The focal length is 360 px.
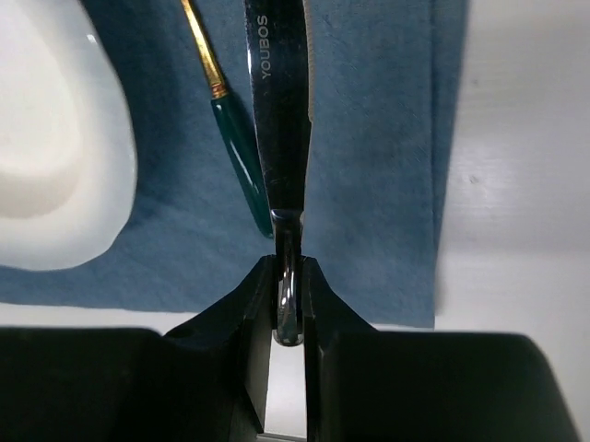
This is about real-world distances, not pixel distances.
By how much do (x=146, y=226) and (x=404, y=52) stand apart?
175 millimetres

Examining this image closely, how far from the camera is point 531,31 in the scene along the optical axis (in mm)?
137

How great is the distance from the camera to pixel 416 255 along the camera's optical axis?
0.643 ft

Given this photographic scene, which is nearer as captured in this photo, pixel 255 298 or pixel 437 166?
pixel 255 298

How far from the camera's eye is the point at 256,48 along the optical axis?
86 millimetres

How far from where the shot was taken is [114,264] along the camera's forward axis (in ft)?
0.810

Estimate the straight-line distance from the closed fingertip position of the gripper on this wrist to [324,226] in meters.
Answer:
0.054

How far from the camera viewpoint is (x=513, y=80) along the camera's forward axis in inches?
5.77

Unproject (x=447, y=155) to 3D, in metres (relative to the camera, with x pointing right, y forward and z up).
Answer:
(0.067, 0.166, 0.029)

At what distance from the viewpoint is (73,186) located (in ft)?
0.624

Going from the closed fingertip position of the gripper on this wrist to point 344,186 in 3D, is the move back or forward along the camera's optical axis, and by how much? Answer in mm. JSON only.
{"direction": "forward", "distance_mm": 33}

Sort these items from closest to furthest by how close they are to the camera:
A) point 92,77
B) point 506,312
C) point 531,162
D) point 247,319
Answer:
point 247,319, point 92,77, point 531,162, point 506,312

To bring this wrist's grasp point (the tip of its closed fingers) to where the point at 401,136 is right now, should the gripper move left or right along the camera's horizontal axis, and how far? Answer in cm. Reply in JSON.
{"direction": "right", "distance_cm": 5.0}

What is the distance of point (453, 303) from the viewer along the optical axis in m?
0.218

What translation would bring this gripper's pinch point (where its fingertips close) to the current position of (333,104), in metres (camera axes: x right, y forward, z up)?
(0.019, 0.012, 0.070)

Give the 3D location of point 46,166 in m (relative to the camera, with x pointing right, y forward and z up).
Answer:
(-0.145, 0.202, 0.029)

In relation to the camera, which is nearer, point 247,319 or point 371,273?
point 247,319

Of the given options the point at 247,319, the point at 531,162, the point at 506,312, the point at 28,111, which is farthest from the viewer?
the point at 506,312

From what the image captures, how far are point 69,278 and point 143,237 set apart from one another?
0.280ft

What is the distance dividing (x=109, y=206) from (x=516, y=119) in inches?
7.55

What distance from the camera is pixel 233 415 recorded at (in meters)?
0.065

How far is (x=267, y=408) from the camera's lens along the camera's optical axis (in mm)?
328

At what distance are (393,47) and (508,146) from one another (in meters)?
0.069

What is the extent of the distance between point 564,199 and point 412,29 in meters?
0.109

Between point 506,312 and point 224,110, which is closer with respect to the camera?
point 224,110

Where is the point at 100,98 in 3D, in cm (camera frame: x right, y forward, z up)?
(-8.2, 14.5, 4.8)

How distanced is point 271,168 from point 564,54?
125mm
